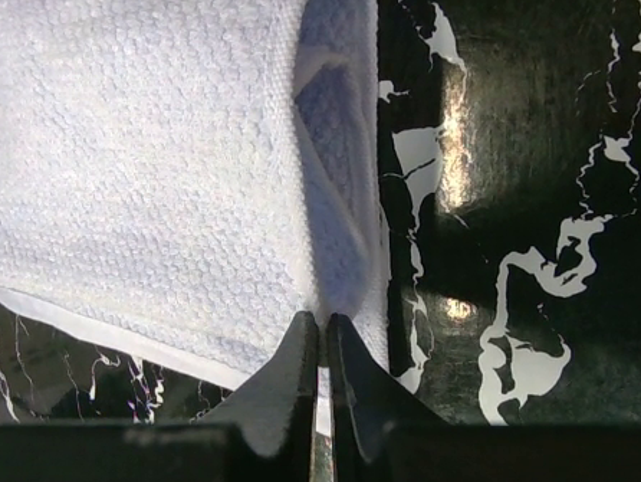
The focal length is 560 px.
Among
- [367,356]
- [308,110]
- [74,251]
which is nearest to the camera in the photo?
[367,356]

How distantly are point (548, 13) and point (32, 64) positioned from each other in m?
0.156

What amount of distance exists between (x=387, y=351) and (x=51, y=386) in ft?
0.784

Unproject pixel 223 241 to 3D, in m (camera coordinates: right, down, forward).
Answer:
(-0.028, 0.000, 0.166)

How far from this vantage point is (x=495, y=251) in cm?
14.0

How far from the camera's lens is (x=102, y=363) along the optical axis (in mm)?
277

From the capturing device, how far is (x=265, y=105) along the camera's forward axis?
133 mm

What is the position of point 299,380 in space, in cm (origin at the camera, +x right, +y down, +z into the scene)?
(-0.4, 2.5, 9.9)

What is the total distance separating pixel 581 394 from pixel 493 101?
7.6 centimetres

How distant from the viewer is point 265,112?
0.134 meters

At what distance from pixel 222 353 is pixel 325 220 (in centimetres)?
7.5

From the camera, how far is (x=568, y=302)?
133 millimetres

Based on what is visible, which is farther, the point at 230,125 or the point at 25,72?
the point at 25,72

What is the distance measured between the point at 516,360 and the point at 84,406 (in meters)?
0.249

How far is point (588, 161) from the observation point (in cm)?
12.1

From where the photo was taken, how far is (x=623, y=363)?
131 mm

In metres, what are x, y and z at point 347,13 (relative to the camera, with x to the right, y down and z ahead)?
(0.006, -0.053, 0.132)

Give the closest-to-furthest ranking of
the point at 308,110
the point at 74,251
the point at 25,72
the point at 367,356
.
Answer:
the point at 367,356 < the point at 308,110 < the point at 25,72 < the point at 74,251

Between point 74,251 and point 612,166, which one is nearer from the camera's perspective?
point 612,166

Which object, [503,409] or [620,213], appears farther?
[503,409]

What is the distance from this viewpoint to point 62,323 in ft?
0.861

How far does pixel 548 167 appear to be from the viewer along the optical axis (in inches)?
4.96

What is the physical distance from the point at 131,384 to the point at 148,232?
0.376 ft
